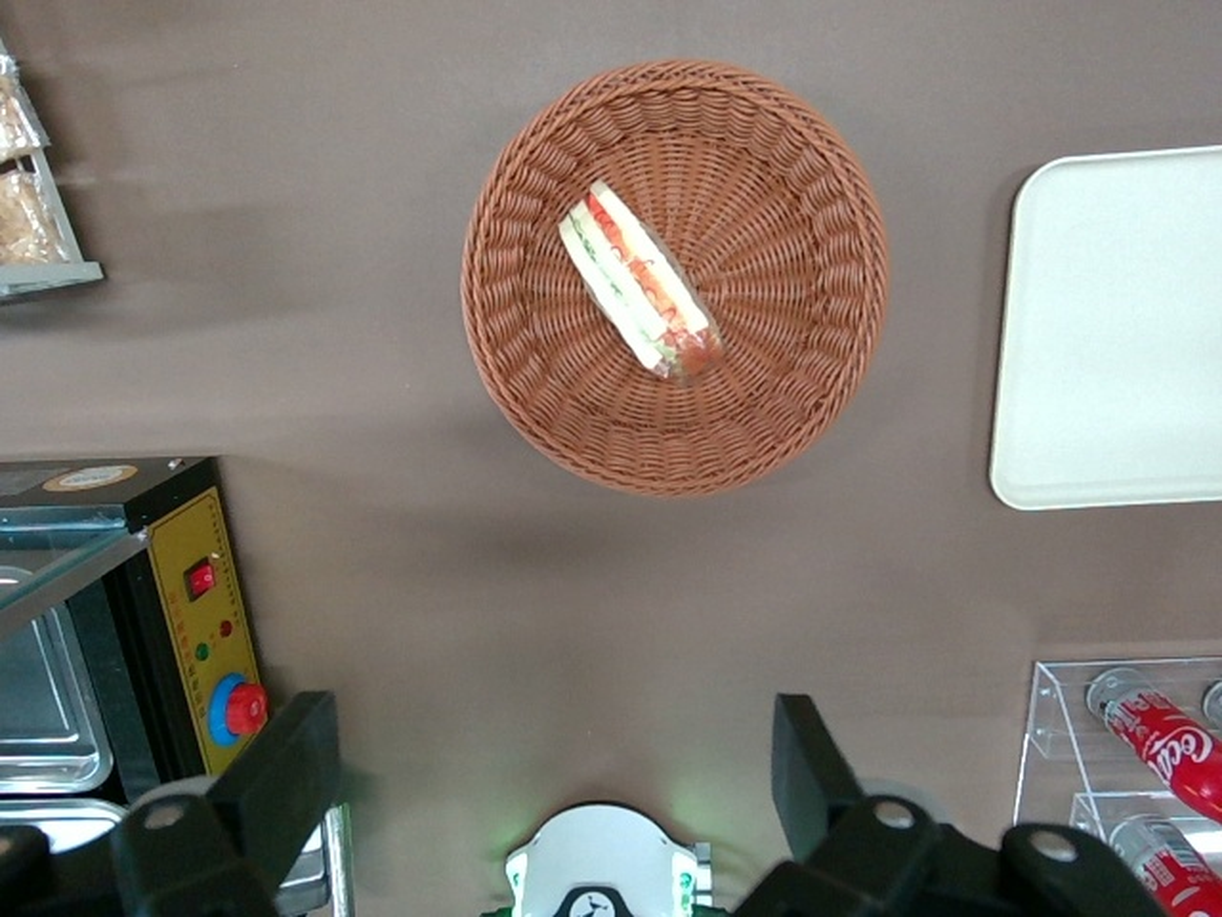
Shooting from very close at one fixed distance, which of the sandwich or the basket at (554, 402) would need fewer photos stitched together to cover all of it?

the sandwich

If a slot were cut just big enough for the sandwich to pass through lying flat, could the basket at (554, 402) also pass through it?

no

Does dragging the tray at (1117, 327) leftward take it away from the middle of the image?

no

